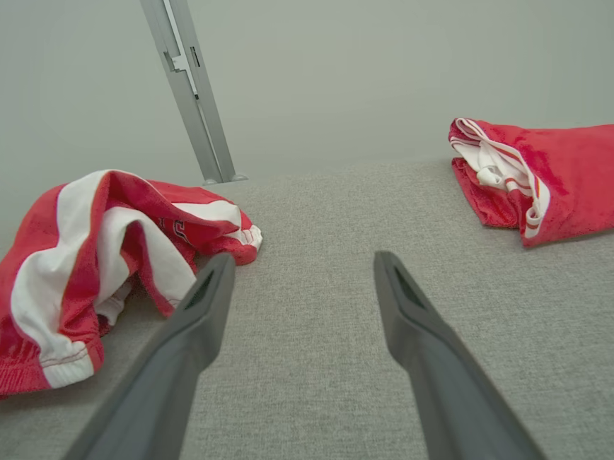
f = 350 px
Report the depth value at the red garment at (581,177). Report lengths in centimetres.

26.8 centimetres.

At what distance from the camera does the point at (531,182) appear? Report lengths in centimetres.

25.7 centimetres.

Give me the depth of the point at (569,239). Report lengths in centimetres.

25.3 centimetres.

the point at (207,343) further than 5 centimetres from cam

Yep.

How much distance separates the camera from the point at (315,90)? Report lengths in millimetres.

677 millimetres.

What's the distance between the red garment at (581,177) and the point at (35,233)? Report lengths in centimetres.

38.0 centimetres.

